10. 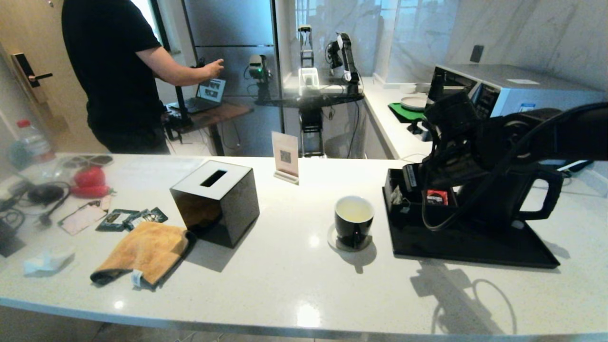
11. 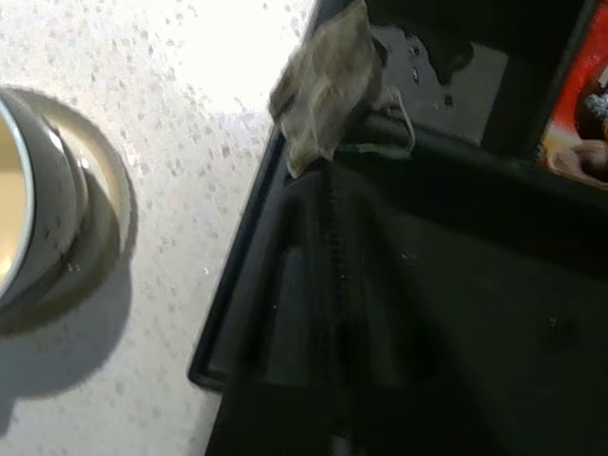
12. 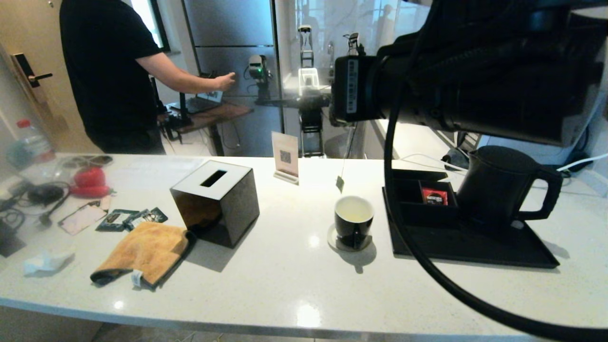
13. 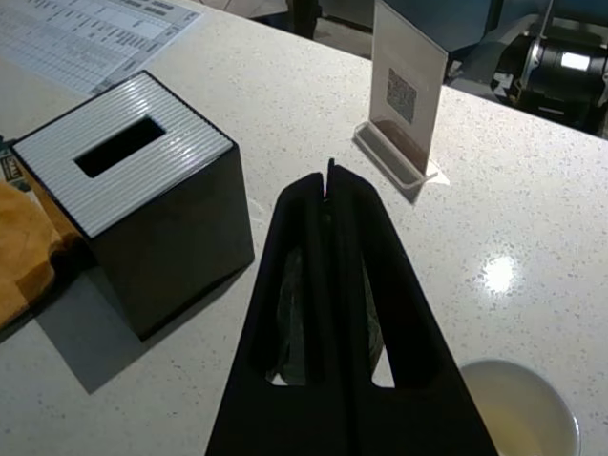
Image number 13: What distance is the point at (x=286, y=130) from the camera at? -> 695 mm
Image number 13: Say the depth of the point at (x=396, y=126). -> 636 mm
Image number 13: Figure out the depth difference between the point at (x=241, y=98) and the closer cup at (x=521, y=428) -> 310 mm
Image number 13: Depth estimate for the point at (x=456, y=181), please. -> 638 mm
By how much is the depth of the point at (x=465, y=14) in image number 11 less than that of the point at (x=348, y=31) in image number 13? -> 1931 mm
